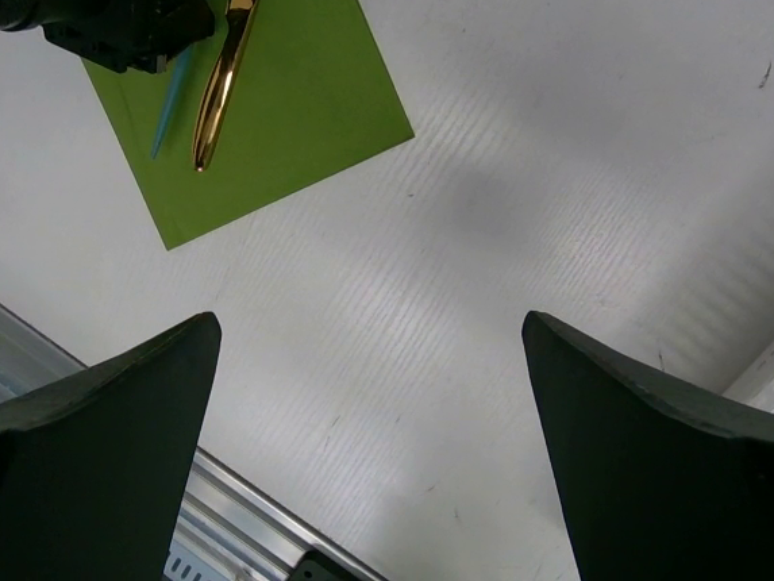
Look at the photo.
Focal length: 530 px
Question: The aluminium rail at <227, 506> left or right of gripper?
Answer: left

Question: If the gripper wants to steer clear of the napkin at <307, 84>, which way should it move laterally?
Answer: right

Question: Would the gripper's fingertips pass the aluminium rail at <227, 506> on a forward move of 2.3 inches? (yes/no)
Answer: yes

